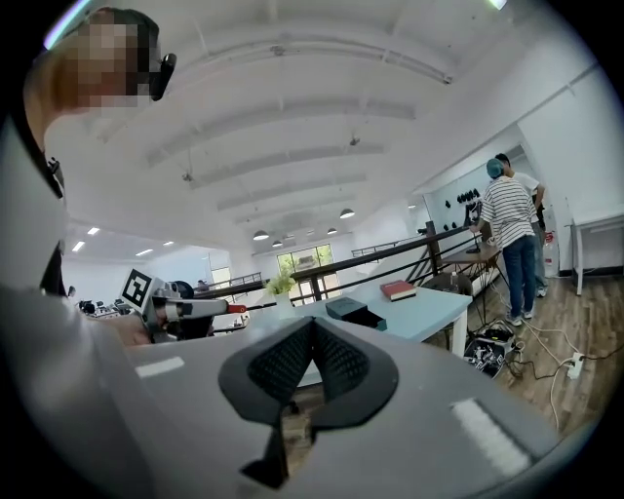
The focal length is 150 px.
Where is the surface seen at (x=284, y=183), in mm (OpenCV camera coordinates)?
(-1006, -2031, 4565)

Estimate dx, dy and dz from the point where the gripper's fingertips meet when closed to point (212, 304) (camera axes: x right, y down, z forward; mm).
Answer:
(-167, 47, 103)

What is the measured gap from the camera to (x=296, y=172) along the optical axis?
13.710ft

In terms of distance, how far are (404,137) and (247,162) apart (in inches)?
161.32

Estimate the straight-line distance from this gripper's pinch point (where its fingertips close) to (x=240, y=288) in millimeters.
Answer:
1386

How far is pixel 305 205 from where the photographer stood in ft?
19.804

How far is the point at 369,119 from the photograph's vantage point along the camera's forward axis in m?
2.470

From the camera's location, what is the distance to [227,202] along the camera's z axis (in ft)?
14.997

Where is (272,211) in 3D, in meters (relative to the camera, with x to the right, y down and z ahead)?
(-1.750, -1.427, 5.862)

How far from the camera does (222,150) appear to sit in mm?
2562

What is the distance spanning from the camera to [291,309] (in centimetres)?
66.5

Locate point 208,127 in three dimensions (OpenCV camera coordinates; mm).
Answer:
(-1891, -2100, 1836)

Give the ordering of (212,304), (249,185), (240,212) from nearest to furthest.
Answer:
(212,304) → (249,185) → (240,212)

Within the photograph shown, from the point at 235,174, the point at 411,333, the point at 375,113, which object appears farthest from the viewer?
the point at 235,174

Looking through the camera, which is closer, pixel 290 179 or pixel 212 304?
pixel 212 304

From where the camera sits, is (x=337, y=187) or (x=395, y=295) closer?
(x=395, y=295)

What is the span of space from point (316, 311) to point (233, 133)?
10.371ft

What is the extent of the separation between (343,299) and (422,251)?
3.194 metres

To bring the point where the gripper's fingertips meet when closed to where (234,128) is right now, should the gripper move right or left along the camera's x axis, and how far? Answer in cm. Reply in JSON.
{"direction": "left", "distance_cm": 142.2}

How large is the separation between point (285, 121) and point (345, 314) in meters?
3.085

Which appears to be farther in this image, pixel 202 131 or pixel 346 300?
pixel 202 131

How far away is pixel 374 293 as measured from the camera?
1004 millimetres

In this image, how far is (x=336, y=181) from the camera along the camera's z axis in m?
5.044

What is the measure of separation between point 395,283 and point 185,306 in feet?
3.643

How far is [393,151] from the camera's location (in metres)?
3.565

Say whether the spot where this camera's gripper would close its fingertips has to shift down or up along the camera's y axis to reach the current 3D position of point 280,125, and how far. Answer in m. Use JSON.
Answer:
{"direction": "up", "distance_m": 2.468}

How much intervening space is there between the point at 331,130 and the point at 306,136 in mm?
577
